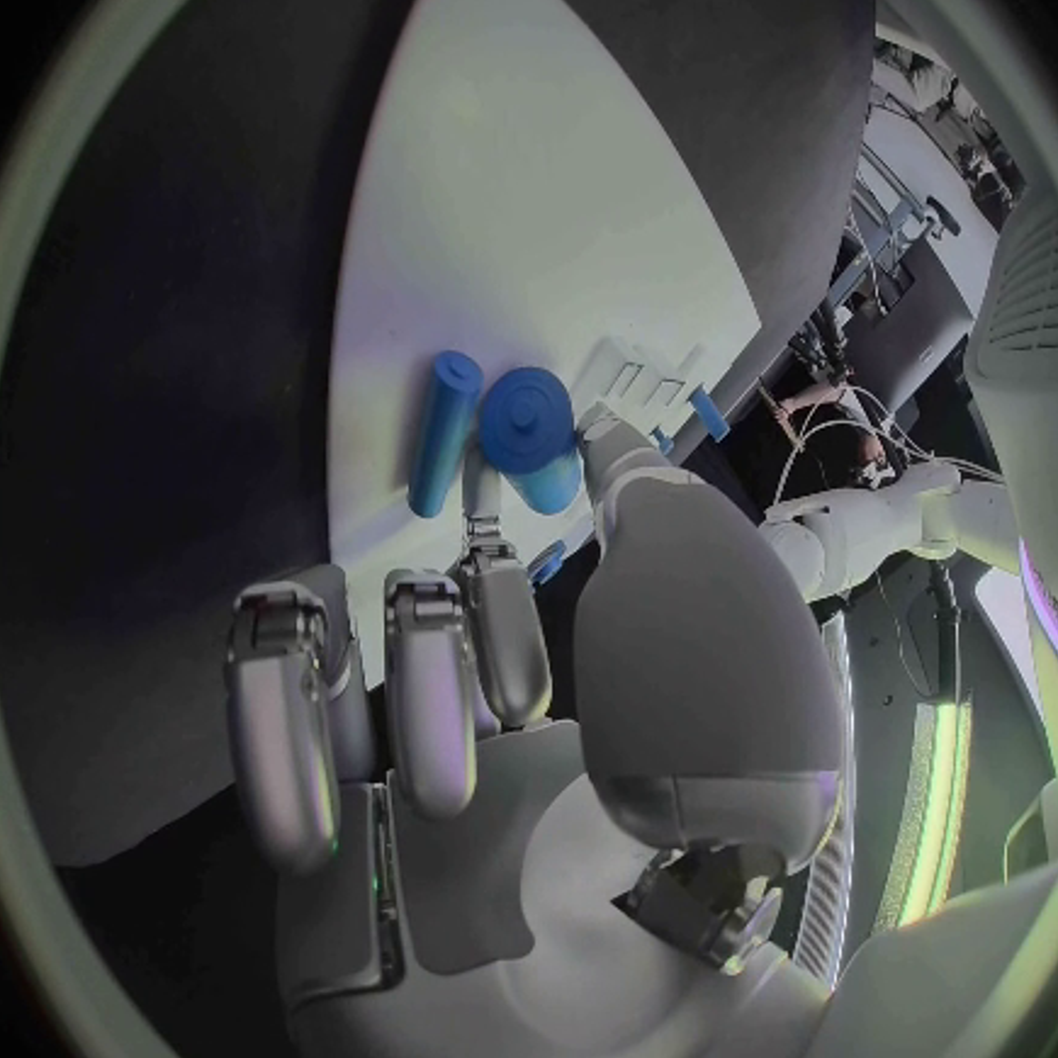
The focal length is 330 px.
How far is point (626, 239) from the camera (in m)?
0.094
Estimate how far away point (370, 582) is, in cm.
14.7
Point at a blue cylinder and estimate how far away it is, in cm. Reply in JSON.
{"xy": [453, 390], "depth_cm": 7.7}
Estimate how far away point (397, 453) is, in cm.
10.0
